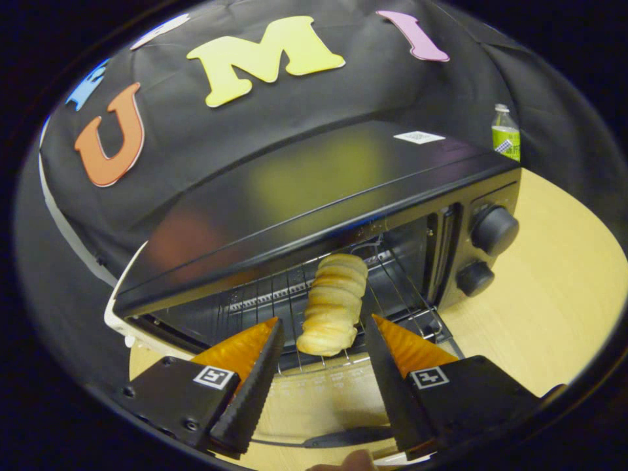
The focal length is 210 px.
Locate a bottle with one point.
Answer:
(505, 135)

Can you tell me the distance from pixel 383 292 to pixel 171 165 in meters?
0.522

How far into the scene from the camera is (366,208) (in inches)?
3.29

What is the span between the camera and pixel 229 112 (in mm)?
362

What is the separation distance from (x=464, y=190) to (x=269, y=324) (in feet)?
0.487

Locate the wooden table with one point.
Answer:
(558, 294)

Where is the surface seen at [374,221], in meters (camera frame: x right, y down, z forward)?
(0.024, -0.006, 0.081)

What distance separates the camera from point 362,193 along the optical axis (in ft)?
0.307

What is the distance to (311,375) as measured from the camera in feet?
0.590

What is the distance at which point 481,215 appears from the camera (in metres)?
0.093

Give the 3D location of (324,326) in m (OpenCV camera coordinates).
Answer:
(0.007, 0.074, 0.136)

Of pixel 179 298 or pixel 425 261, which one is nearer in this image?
pixel 179 298

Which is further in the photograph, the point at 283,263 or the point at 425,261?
the point at 425,261

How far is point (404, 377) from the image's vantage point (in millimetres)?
61

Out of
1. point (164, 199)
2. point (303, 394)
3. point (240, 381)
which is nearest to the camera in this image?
point (240, 381)

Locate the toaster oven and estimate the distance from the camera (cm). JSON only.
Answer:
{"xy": [322, 216], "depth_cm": 9.0}

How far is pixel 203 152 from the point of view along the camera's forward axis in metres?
0.394

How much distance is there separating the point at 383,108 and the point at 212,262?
20.81 inches

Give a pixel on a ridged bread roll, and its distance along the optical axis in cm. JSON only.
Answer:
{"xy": [331, 310], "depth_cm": 14.1}

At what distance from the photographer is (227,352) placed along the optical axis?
0.089 metres

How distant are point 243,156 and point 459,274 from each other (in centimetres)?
45.6
